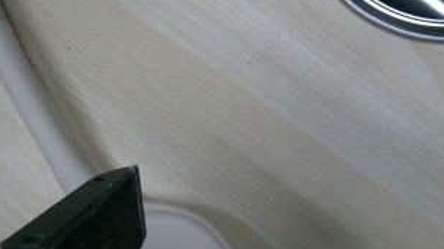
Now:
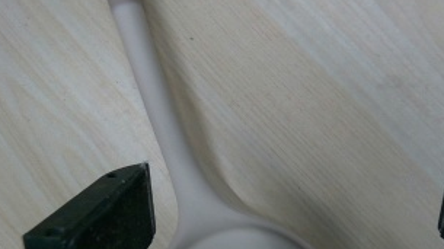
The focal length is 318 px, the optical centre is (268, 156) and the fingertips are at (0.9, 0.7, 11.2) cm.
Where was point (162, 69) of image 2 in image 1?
[42, 81]
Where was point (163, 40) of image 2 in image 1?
[40, 54]
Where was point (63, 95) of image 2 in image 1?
out of view
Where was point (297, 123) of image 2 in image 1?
[180, 109]
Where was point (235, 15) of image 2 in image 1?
[107, 20]
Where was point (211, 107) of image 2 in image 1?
[97, 109]
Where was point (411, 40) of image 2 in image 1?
[270, 17]
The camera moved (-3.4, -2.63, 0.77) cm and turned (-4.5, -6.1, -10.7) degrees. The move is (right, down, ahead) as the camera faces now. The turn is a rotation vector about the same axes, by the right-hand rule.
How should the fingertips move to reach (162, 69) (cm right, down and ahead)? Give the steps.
In image 1: (42, 81)
Lens distortion: small
Corrected for the turn = (42, 81) rotated by (4.5, 6.1, 10.7) degrees = (103, 23)
Parallax in x = 103 - 162 = -59 px
Pixels from centre = 103 - 268 = -165 px
Depth = (focal length * move right - pixels from centre * move ahead) / parallax = (318 * (-3.4) - (-165) * 0.77) / (-59) = (-1081.2 - (-127.05)) / (-59) = -954.15 / (-59) = 16.2 cm
Right of the camera = (x - centre x) * depth / focal length = (162 - 268) * 16.2 / 318 = -5.4 cm
Down from the camera = (y - centre y) * depth / focal length = (69 - 156) * 16.2 / 318 = -4.4 cm
From the fingertips = (right, down, depth) - fingertips = (-5.4, -4.4, 16.2) - (0.9, 0.7, 11.2) = (-6.3, -5.1, 5.0) cm
Would closing now pinch that exact spot? no
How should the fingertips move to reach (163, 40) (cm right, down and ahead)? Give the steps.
In image 1: (40, 54)
Lens distortion: small
Corrected for the turn = (40, 54) rotated by (4.5, 6.1, 10.7) degrees = (105, -3)
Parallax in x = 105 - 163 = -58 px
Pixels from centre = 105 - 268 = -163 px
Depth = (focal length * move right - pixels from centre * move ahead) / parallax = (318 * (-3.4) - (-163) * 0.77) / (-58) = (-1081.2 - (-125.51)) / (-58) = -955.69 / (-58) = 16.5 cm
Right of the camera = (x - centre x) * depth / focal length = (163 - 268) * 16.5 / 318 = -5.4 cm
Down from the camera = (y - centre y) * depth / focal length = (40 - 156) * 16.5 / 318 = -6.0 cm
From the fingertips = (right, down, depth) - fingertips = (-5.4, -6.0, 16.5) - (0.9, 0.7, 11.2) = (-6.3, -6.7, 5.3) cm
Would closing now pinch that exact spot? no
